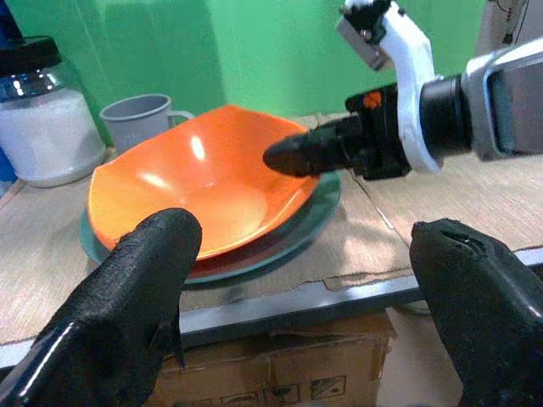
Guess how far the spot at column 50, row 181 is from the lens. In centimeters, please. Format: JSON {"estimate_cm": 41.9}
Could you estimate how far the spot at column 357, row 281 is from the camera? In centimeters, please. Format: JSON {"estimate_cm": 25.6}
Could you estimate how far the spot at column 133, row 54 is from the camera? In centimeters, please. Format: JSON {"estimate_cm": 44.8}
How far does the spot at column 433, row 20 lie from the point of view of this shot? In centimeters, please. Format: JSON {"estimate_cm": 47.4}
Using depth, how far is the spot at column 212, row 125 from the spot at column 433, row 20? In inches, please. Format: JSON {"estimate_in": 13.8}
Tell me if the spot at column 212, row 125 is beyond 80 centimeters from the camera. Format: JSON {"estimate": false}
